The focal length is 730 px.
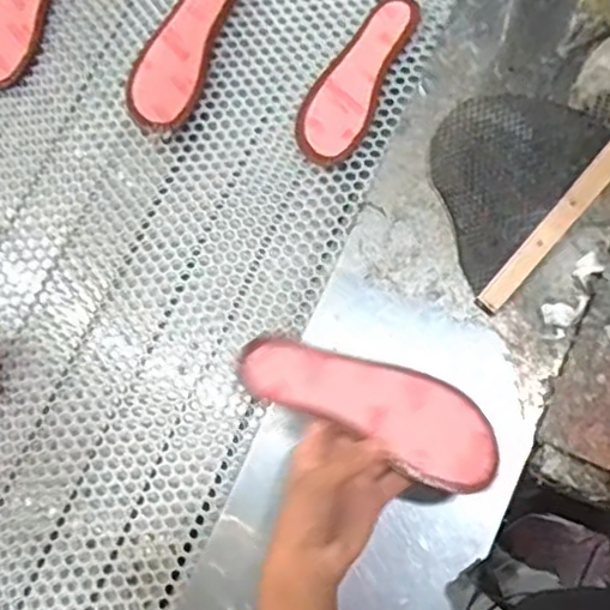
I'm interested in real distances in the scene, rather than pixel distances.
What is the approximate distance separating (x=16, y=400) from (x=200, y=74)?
412 millimetres

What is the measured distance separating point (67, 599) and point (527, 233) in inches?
23.22

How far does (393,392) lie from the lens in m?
0.59

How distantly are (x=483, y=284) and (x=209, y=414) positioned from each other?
0.31 meters

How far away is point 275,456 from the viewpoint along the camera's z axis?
701 mm

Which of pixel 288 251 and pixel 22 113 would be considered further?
pixel 22 113

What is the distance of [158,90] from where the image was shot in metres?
0.85

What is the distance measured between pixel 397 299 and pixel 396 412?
0.17 m

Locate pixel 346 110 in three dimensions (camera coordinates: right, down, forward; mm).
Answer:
(48, -213, 812)

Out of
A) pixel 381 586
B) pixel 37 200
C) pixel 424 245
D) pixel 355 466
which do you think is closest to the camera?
pixel 355 466

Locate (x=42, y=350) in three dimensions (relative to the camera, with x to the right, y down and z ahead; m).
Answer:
(-0.279, 0.050, 0.802)

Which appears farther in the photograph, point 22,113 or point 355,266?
point 22,113

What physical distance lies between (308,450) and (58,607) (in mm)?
342

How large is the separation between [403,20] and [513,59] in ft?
0.45

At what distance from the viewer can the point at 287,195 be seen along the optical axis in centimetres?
80.0

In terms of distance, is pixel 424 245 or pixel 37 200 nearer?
pixel 424 245

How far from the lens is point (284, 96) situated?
2.779 feet

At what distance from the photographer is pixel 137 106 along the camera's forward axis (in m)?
0.84

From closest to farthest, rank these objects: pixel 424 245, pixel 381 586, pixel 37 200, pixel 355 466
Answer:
pixel 355 466, pixel 381 586, pixel 424 245, pixel 37 200

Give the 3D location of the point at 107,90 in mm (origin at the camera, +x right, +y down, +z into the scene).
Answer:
(-224, -245, 870)

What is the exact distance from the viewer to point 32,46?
0.89 m

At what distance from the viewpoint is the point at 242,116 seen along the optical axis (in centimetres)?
84.6

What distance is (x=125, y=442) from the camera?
770 millimetres
